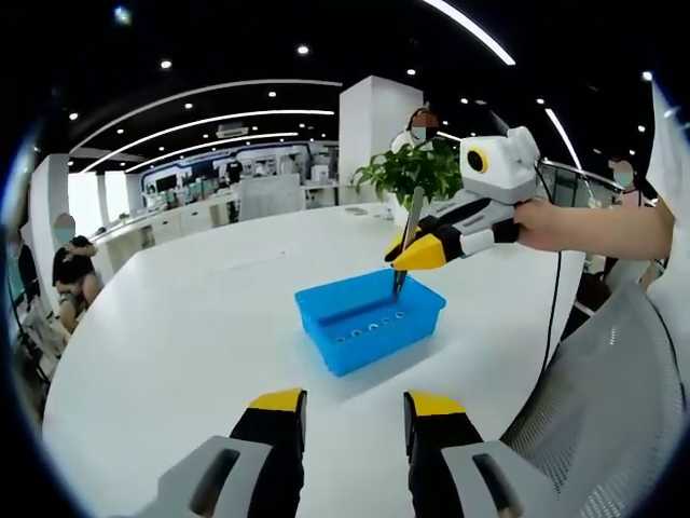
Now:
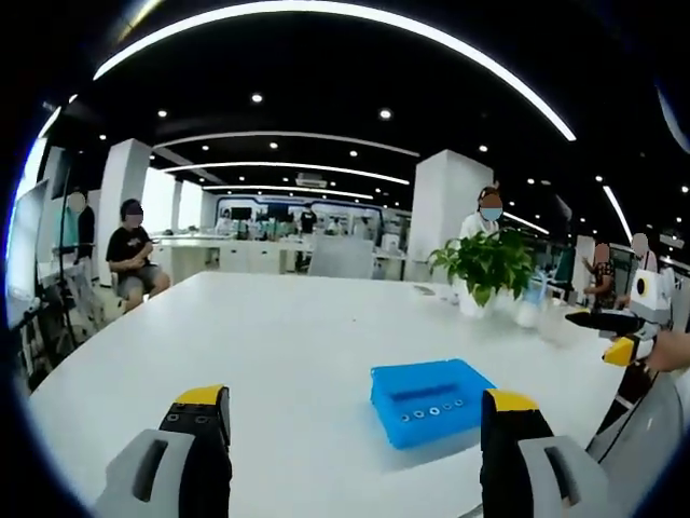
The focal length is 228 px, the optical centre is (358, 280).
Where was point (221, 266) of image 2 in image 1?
[156, 242]
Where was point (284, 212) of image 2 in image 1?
[209, 168]
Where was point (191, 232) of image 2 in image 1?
[122, 220]
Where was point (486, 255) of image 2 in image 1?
[414, 165]
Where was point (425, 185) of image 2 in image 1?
[350, 112]
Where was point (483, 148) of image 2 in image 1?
[411, 71]
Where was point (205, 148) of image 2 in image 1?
[120, 131]
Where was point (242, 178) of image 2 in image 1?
[161, 148]
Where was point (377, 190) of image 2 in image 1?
[302, 125]
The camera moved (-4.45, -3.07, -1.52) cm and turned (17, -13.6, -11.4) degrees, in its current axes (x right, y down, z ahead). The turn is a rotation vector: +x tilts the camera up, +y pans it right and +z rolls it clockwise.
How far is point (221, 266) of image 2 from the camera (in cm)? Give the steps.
Same point in image 1: (156, 242)
Lens distortion: too large to triangulate
Depth by eye ~ 239.0 cm
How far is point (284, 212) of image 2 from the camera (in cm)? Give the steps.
Same point in image 1: (209, 168)
Lens distortion: too large to triangulate
Depth by eye ~ 496.1 cm
